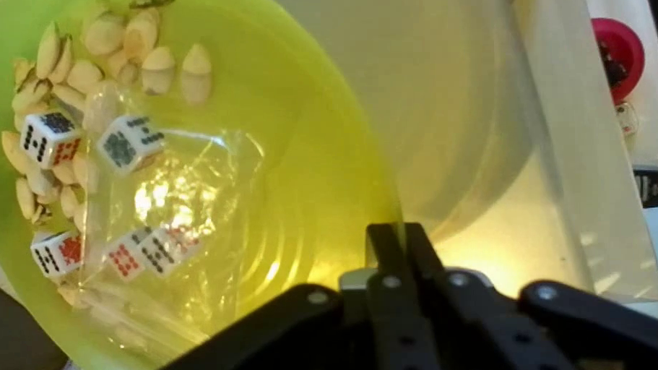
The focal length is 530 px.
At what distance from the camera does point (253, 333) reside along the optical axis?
0.106m

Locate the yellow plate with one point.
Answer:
[304, 147]

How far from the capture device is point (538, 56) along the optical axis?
51.4 centimetres

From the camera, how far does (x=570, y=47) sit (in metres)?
0.500

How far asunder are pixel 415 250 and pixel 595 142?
1.418 feet

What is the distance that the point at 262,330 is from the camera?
107 millimetres

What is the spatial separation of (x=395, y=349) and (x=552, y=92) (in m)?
0.483

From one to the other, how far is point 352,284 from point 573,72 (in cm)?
44.7

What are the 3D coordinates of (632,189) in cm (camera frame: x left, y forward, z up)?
(-28.4, 51.3, -0.5)

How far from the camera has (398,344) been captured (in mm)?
97

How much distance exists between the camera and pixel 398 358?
0.093 metres

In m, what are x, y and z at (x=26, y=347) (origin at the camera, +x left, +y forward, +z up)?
(0.977, 1.644, -0.524)

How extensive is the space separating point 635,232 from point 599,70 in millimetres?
159

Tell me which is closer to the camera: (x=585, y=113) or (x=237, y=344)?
(x=237, y=344)

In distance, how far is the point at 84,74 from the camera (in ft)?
0.681

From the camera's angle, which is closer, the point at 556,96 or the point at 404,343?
the point at 404,343

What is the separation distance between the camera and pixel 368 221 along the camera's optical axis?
0.617ft

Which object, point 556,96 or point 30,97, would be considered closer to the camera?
point 30,97
